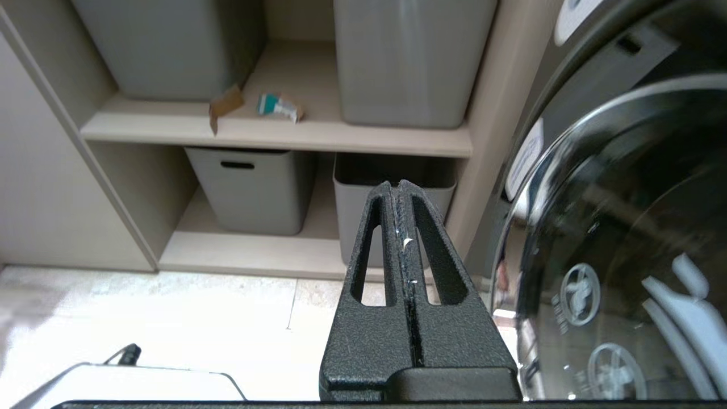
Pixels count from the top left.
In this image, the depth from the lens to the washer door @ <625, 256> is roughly twenty-seven centimetres.
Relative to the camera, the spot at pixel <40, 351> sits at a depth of eighty-one centimetres.
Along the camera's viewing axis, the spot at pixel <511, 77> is forty-nine centimetres out.
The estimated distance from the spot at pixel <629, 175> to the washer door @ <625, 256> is six centimetres.
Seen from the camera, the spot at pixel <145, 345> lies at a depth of eighty-two centimetres.
